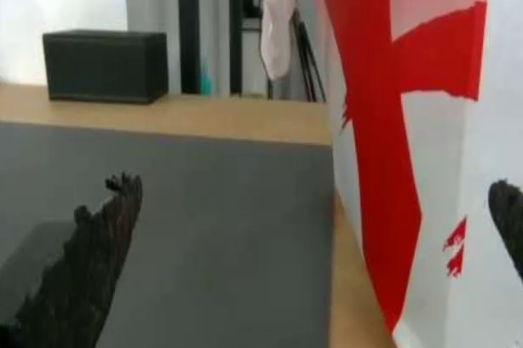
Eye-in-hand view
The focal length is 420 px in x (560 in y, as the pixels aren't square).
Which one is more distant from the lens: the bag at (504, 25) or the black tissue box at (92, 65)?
I think the black tissue box.

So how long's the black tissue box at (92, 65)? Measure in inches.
I make the black tissue box at (92, 65) about 9.0 in.

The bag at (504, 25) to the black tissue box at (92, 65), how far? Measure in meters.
About 0.769 m apart.

